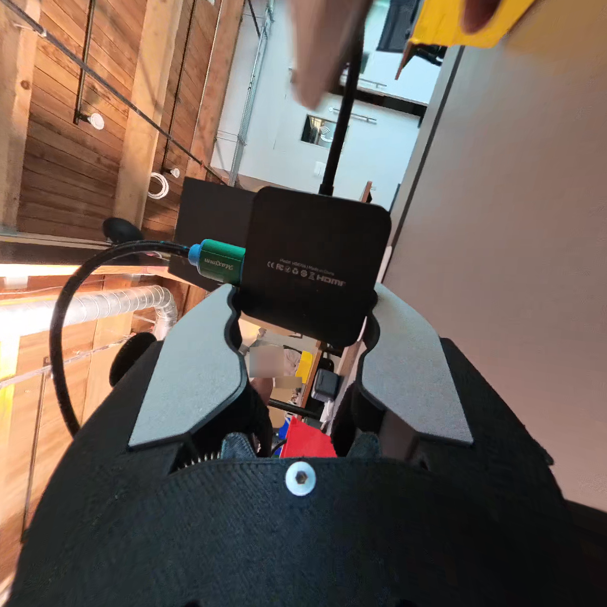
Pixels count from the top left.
### Distance of the yellow bin near (453, 23) from the lens? No need to be exact. Don't use digits.
Thirty centimetres.

### How much farther into the scene does the spot at pixel (398, 151) lie than the green HDMI plug near (220, 261)? No need to be exact. Don't use digits.
Four hundred thirty centimetres.

### What depth would a depth sensor at the camera report for the black HDMI switch near (315, 262)? No need to be exact. Don't use digits.
Eleven centimetres.

